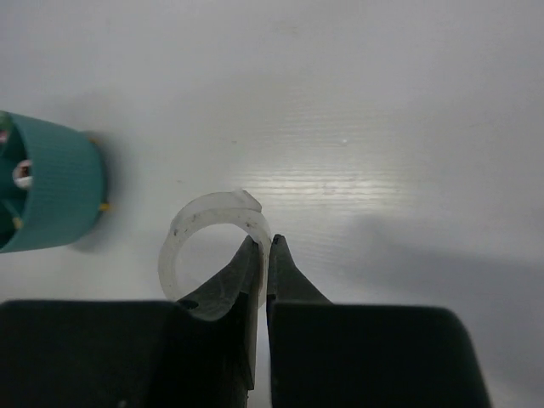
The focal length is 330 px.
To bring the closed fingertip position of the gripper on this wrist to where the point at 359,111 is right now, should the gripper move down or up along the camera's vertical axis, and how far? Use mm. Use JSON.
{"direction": "up", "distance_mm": 91}

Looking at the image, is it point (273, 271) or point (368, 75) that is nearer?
point (273, 271)

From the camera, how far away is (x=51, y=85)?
436mm

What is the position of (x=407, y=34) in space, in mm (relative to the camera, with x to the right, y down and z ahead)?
(97, -127, 251)

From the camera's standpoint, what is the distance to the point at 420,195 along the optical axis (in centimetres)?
24.5

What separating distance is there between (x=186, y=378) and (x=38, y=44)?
0.57 metres

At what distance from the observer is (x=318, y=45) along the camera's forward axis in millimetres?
281

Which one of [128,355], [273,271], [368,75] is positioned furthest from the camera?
[368,75]

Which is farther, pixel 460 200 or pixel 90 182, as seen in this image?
pixel 90 182

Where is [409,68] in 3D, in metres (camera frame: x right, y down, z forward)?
(0.098, -0.101, 0.250)

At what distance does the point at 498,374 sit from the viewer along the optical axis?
22.2 centimetres

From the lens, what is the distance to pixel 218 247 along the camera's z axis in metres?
0.32

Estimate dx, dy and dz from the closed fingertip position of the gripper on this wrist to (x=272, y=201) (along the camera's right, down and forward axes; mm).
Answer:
(0, -20, 148)

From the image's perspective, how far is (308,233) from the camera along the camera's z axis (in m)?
0.28

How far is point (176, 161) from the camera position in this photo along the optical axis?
0.34 m

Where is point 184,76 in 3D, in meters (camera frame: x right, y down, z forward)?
(-0.098, -0.129, 0.342)

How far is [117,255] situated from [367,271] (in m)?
0.28

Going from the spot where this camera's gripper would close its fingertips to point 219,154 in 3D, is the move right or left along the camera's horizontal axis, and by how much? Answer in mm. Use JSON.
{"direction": "left", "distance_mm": 52}

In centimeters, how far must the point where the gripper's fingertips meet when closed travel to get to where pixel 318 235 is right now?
13.5

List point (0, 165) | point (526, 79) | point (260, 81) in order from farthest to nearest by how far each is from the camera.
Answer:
point (0, 165) > point (260, 81) > point (526, 79)

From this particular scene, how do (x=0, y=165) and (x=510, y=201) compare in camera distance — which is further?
(x=0, y=165)

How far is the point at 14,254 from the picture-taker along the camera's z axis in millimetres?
465

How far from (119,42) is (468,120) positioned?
14.80 inches

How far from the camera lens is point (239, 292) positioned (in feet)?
0.27

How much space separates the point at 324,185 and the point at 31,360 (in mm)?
255

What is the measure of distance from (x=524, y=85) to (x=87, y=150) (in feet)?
1.37

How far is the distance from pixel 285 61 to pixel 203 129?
10.2 centimetres
